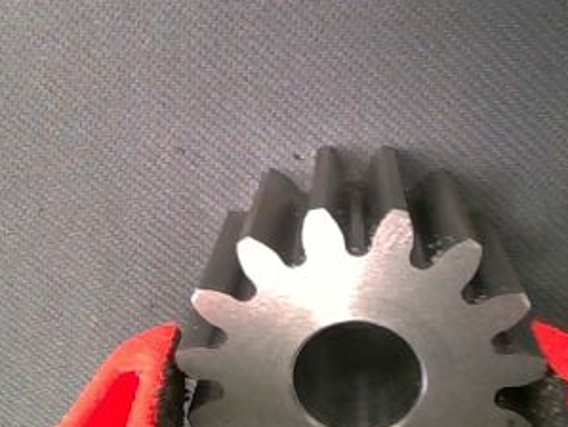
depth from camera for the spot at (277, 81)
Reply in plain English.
About 0.098 m.

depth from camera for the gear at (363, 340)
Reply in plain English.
About 0.097 m.

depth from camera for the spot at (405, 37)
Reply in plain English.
About 0.094 m.

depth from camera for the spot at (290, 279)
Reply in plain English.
About 0.078 m.

